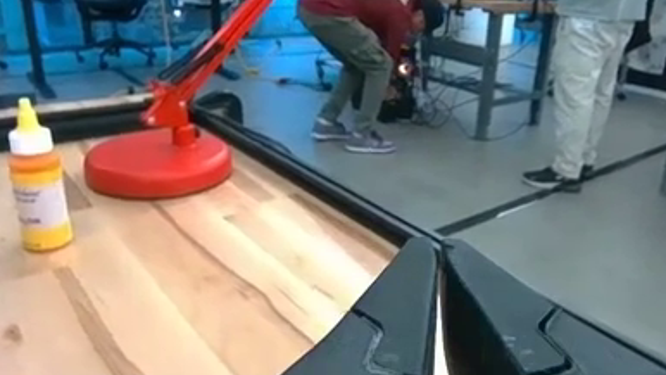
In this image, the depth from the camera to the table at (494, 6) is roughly 97.1 in.
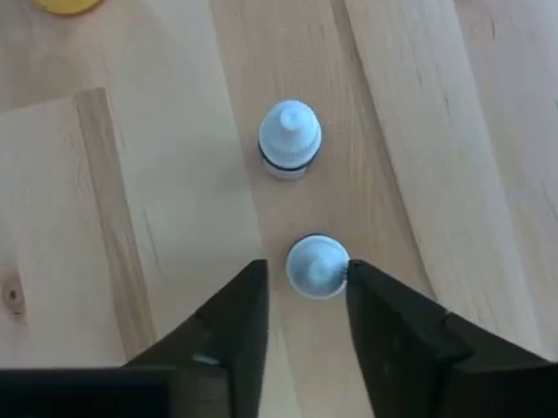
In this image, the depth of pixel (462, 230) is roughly 6.0 in.
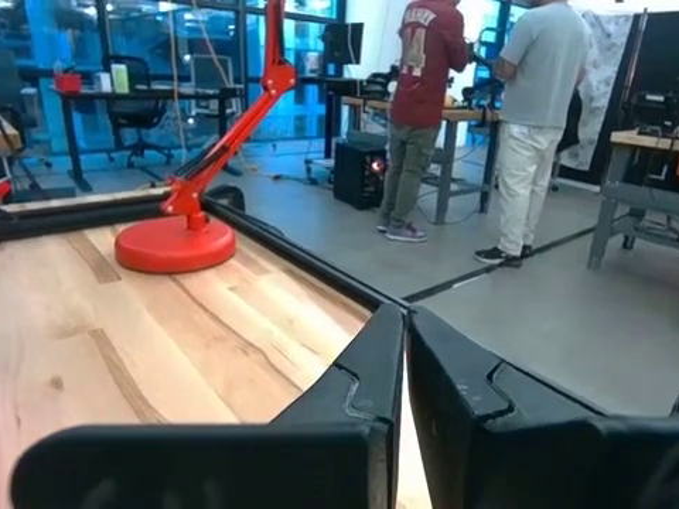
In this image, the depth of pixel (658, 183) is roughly 88.0 in.
